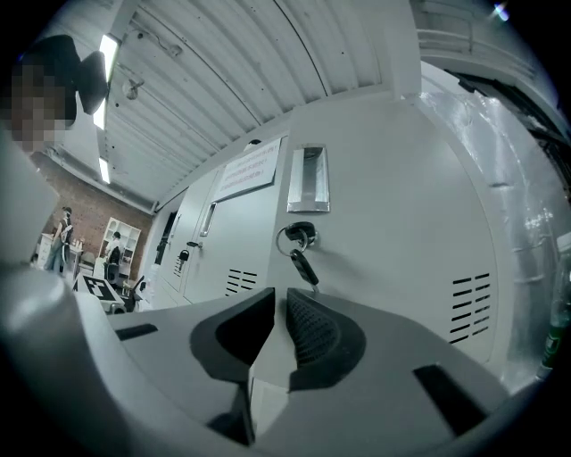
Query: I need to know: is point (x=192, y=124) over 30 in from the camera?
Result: yes
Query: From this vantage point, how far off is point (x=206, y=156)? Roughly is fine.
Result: 171 cm
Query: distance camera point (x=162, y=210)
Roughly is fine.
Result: 309 cm
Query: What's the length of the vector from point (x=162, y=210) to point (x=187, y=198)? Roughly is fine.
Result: 398 cm
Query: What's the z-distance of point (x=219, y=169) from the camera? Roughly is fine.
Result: 44 cm
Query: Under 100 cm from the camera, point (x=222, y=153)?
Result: no
